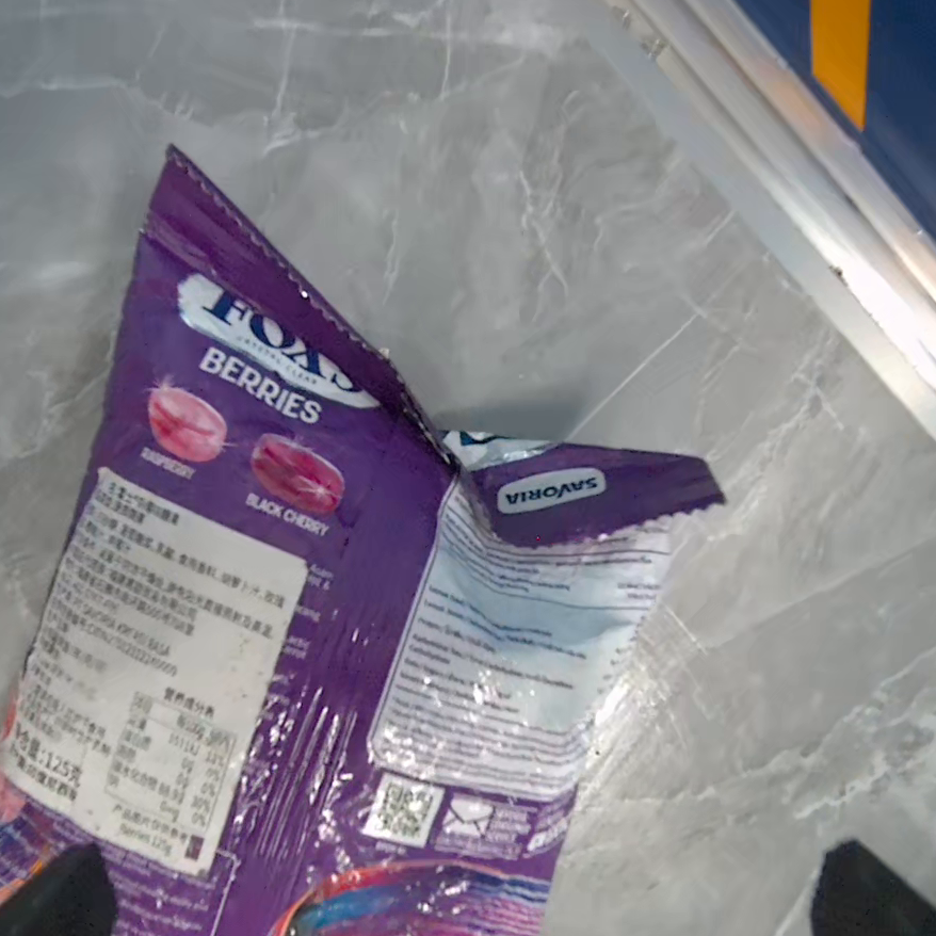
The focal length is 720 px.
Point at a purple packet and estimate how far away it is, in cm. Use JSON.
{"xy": [347, 609], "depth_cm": 12.9}
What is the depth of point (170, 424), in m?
0.134
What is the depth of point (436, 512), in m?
0.137
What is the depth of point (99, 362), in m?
0.166
